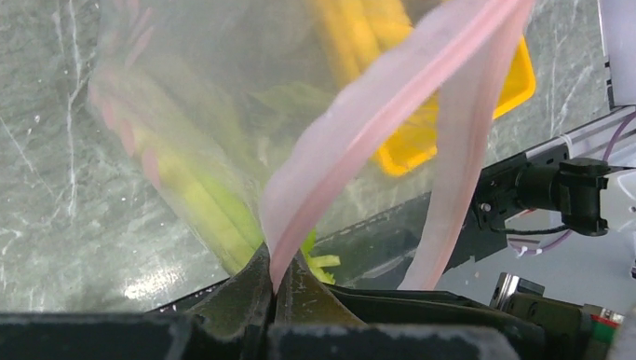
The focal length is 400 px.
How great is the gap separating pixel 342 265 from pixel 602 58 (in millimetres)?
559

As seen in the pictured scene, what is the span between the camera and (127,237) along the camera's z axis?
0.386 m

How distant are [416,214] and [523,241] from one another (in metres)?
0.207

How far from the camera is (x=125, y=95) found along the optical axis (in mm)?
379

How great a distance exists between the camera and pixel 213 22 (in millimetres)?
413

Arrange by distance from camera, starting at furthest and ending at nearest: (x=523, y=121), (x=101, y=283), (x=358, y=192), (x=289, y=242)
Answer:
1. (x=523, y=121)
2. (x=358, y=192)
3. (x=101, y=283)
4. (x=289, y=242)

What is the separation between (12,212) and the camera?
0.345 metres

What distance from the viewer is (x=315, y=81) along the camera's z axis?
45.2cm

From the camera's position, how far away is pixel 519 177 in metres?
0.585

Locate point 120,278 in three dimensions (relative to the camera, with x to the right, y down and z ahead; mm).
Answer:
(-197, 98, 386)

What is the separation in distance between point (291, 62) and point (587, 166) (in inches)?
14.48

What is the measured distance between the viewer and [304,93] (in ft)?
1.471

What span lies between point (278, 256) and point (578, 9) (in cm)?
72.6

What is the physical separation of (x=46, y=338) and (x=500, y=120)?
2.077 ft

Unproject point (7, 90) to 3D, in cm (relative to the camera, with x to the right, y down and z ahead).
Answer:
(-27.1, -7.8, 33.9)

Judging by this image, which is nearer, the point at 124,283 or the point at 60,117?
the point at 60,117

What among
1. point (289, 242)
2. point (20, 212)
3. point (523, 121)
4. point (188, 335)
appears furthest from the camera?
point (523, 121)

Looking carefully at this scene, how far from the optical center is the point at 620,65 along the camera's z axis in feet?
2.338

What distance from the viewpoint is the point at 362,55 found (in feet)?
1.454

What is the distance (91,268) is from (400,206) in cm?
36.1

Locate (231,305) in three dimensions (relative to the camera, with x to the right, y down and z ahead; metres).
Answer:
(-0.018, 0.026, 0.083)

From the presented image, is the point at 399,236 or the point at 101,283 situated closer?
the point at 101,283
